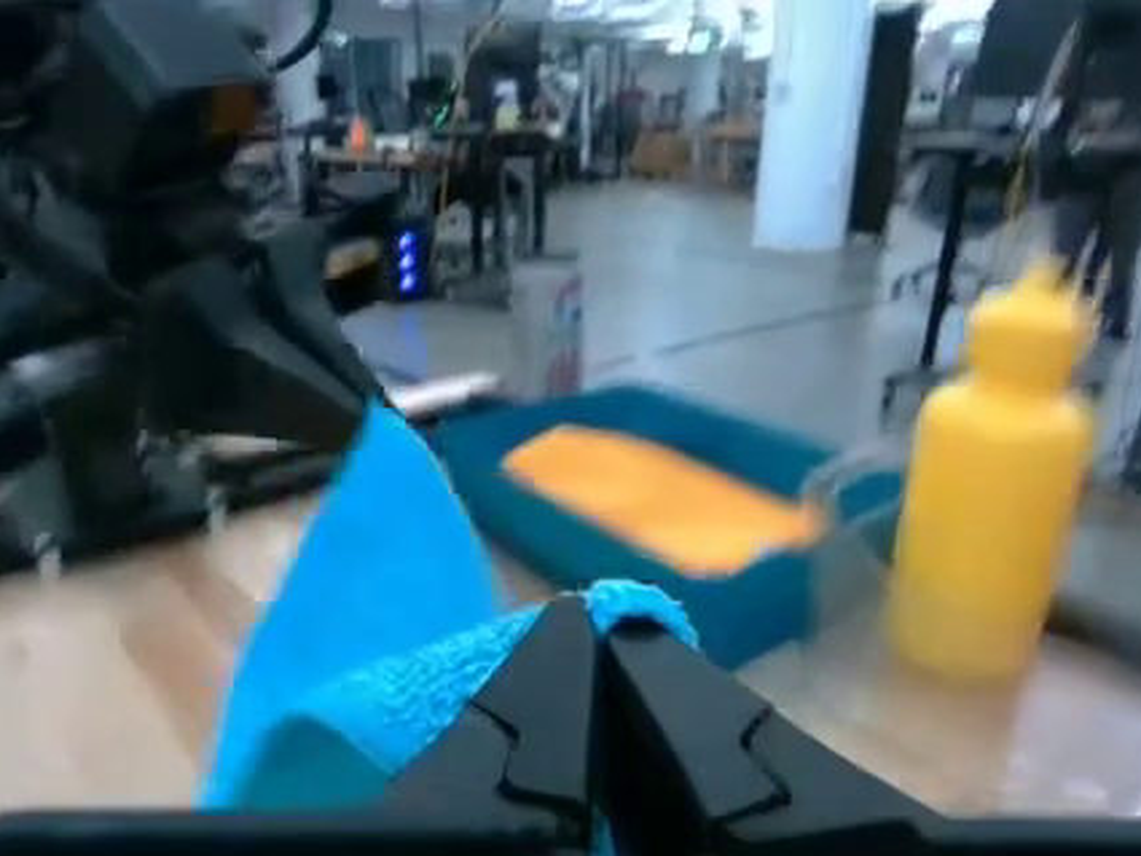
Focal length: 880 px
Q1. If you read the photo like a line of English text, does the yellow bottle at (1005, 419) come before or after the middle?
A) after
B) before
A1. A

Q2. In a right-to-left scan of the image, is the yellow bottle at (1005, 419) met before or after the midpoint?
A) before
B) after
A2. A

